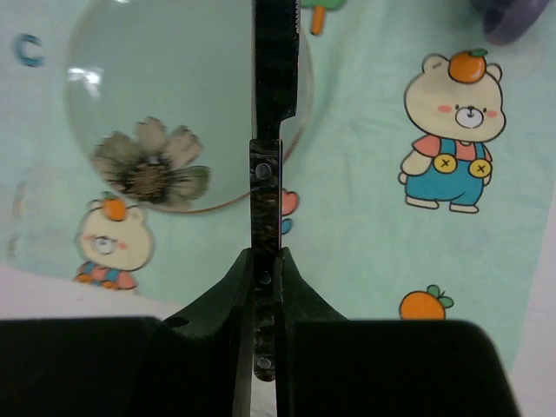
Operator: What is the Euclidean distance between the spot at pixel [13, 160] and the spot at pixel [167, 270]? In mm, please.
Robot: Roughly 178 millimetres.
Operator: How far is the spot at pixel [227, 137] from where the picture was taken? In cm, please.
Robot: It's 27.7 centimetres away.
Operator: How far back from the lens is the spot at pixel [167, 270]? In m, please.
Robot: Roughly 0.293 metres from the viewpoint.
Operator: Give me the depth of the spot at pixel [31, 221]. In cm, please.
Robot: The camera is 31.2 centimetres from the spot at pixel [31, 221].
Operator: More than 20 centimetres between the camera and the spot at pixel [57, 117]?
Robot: yes
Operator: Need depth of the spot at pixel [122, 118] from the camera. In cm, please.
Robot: 28.9 centimetres.
